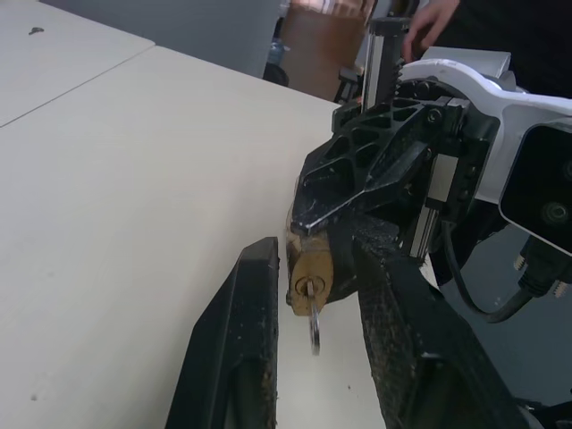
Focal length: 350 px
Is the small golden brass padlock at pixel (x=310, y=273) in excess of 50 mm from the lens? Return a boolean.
True
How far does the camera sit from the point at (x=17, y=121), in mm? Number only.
304
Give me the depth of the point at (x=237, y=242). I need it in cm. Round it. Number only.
27
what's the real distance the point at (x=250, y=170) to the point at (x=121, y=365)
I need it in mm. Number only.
215
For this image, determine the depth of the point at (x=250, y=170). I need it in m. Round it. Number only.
0.35
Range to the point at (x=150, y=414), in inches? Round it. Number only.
7
